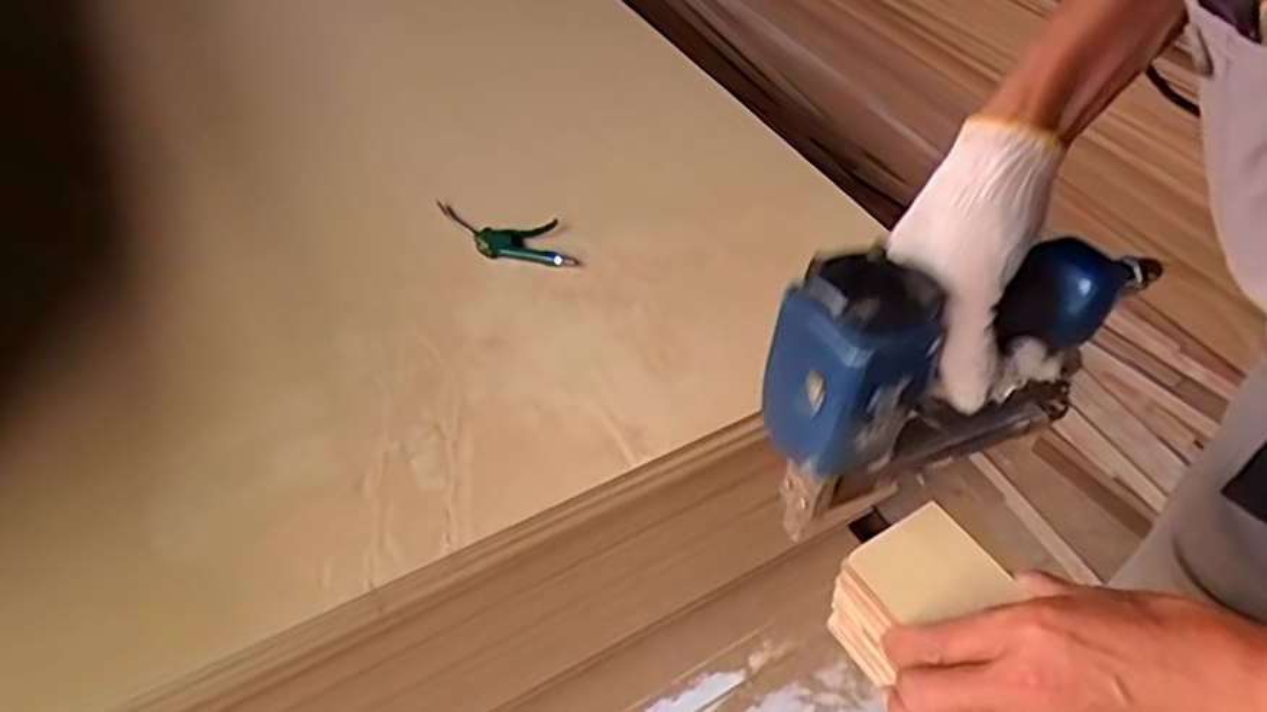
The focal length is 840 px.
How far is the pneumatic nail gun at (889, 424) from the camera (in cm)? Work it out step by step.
Endpoints: (770, 440), (1156, 259)
True size ~ 22.2 cm
Size in pixels = sqrt((1156 - 770)**2 + (440 - 259)**2) = 426 px
Distance = focal length * true size / size in pixels = 840 * 22.2 / 426 = 43.8 cm
